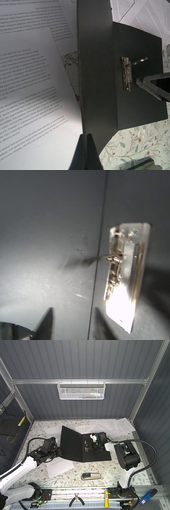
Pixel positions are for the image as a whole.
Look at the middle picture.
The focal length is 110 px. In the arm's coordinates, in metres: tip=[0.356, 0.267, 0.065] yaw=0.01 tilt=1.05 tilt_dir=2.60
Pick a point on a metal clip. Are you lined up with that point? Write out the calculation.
Metal clip: at (124, 275)
Spot straight below the gripper: (110, 299)
Gap right in the image: about 0.019 m
Gap up in the image: about 0.030 m
Image right, in the arm's axes = (cos(yaw), sin(yaw)) = (cos(0.01), sin(0.01)) = (1.000, 0.010)
Image up, in the arm's axes = (-sin(yaw), cos(yaw)) = (-0.010, 1.000)
Move = gap right * image right + gap up * image up = 0.019 * (1.000, 0.010) + 0.030 * (-0.010, 1.000) = (0.019, 0.030) m
New position = tip + move = (0.356, 0.267) + (0.019, 0.030) = (0.375, 0.297) m
Length of the move = sqrt(0.019^2 + 0.030^2) = 0.036 m
Lined up (within 0.02 m)? 0.036 >= 0.02, so no
